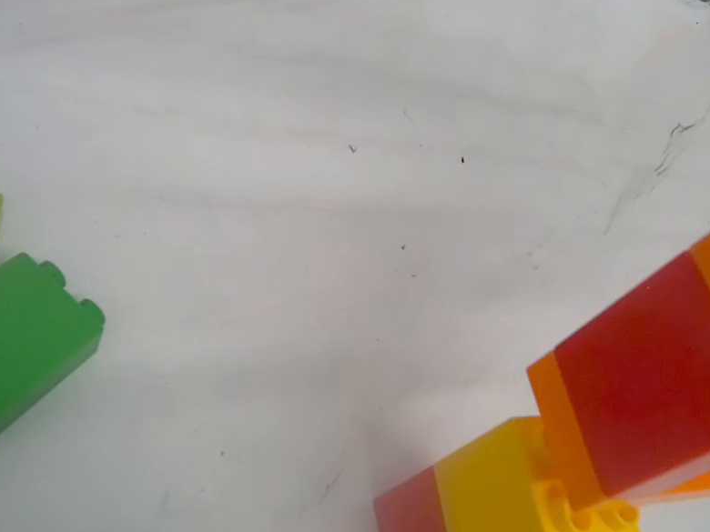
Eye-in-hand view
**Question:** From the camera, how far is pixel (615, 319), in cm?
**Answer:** 10.8 cm.

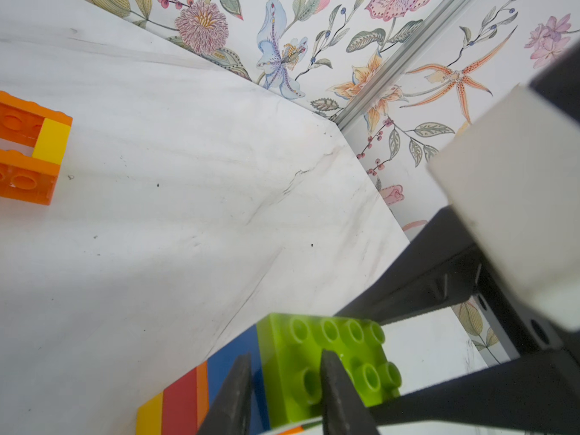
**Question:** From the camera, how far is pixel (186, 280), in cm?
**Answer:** 23.9 cm.

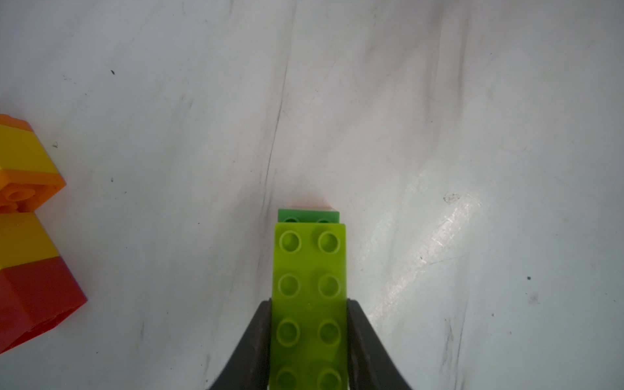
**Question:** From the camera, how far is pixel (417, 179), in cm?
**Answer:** 15.8 cm.

